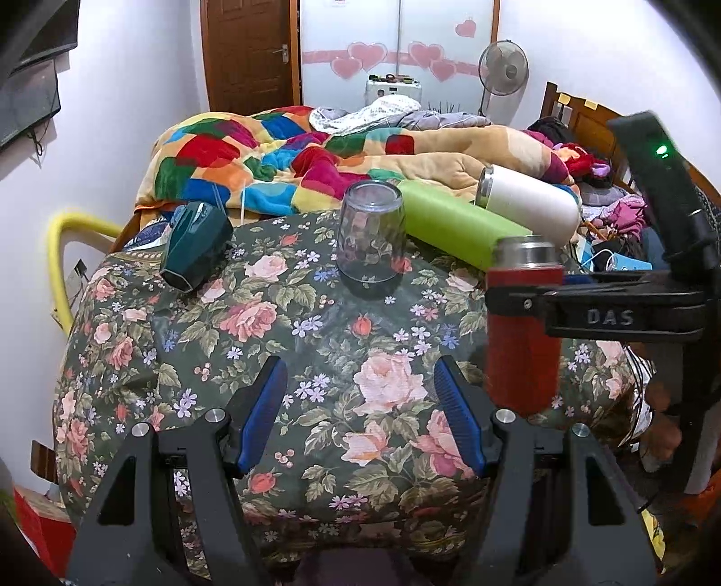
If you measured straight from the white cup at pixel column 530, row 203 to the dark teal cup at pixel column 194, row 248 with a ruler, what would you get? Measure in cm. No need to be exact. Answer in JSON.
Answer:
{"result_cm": 39}
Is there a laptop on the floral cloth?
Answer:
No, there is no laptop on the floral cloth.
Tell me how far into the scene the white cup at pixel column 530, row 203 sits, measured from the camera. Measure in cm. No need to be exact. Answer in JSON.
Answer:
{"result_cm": 28}
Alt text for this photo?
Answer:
Black grippers reach toward cups and bottles on a floral-covered table in a bedroom.
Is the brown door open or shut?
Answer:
The brown door is shut.
